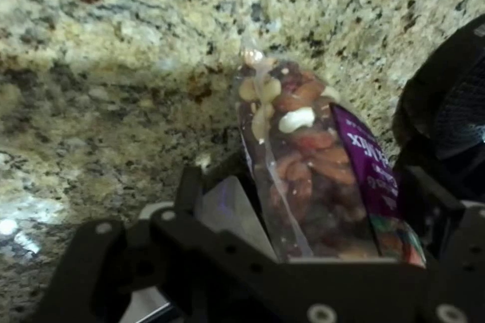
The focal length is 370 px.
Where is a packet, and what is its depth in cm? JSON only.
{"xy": [316, 159], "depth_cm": 17.0}
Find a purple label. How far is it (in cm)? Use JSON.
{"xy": [369, 162], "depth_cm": 17.5}
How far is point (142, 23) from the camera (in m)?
0.175
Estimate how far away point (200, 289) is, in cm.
9.6
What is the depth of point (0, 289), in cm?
27.0
